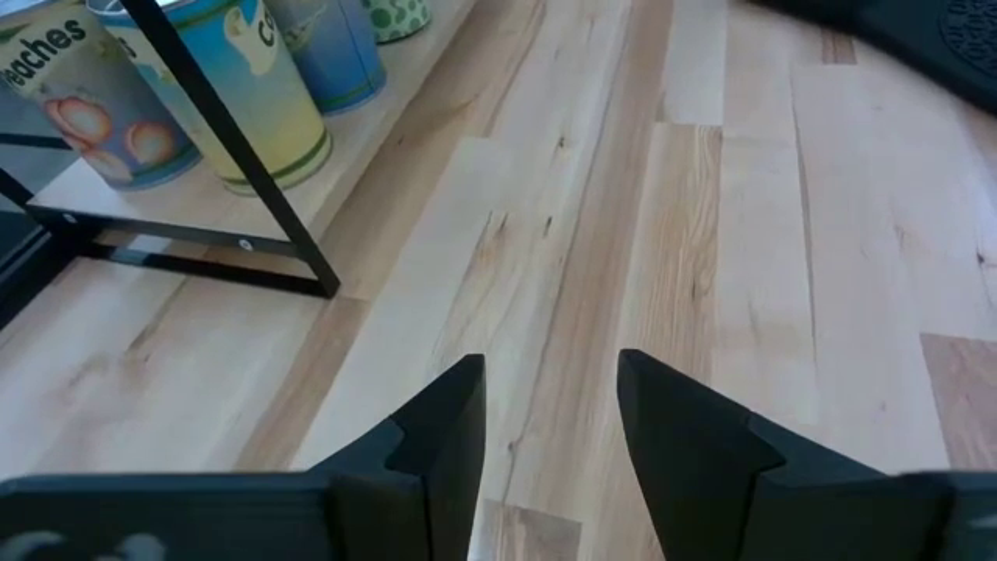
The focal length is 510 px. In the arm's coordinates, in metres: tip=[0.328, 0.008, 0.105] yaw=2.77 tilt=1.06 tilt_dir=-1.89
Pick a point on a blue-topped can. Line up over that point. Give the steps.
Blue-topped can: pixel (323, 25)
Going straight down, the gripper lands at: (562, 526)
Error right in the picture ~ -0.113 m
Error up in the picture ~ 0.238 m
Picture right, in the arm's axes = (cos(yaw), sin(yaw)) = (cos(2.77), sin(2.77)) = (-0.932, 0.363)
Picture up, in the arm's axes = (-sin(yaw), cos(yaw)) = (-0.363, -0.932)
Move = error right * picture right + error up * picture up = -0.113 * (-0.932, 0.363) + 0.238 * (-0.363, -0.932) = (0.019, -0.263) m
Goal = tip + move = (0.328, 0.008) + (0.019, -0.263) = (0.347, -0.255) m
Length of the move = sqrt(0.019**2 + (-0.263)**2) = 0.264 m
Lined up before moving (within 0.02 m)? 0.264 >= 0.02, so no
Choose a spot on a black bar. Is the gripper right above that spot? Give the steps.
Black bar: pixel (192, 84)
Going straight down, the gripper lands at: (562, 526)
Error right in the picture ~ -0.122 m
Error up in the picture ~ 0.117 m
Picture right, in the arm's axes = (cos(yaw), sin(yaw)) = (cos(2.77), sin(2.77)) = (-0.932, 0.363)
Picture up, in the arm's axes = (-sin(yaw), cos(yaw)) = (-0.363, -0.932)
Move = error right * picture right + error up * picture up = -0.122 * (-0.932, 0.363) + 0.117 * (-0.363, -0.932) = (0.071, -0.153) m
Goal = tip + move = (0.328, 0.008) + (0.071, -0.153) = (0.399, -0.145) m
Length of the move = sqrt(0.071**2 + (-0.153)**2) = 0.169 m
Lined up (within 0.02 m)? 0.169 >= 0.02, so no
